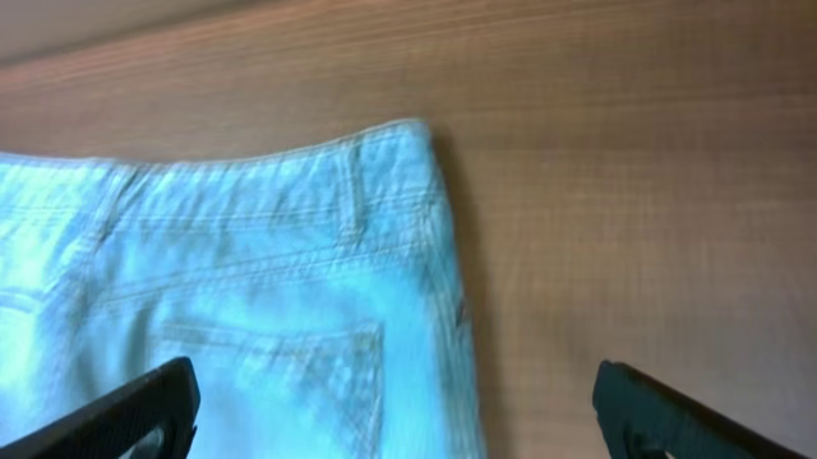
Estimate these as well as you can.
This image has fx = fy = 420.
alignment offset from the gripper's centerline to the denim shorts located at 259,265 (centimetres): left by 8.3; down by 4.6
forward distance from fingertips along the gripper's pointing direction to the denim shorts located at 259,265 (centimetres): 13.2
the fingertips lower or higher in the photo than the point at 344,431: higher
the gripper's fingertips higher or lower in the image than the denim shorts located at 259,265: lower
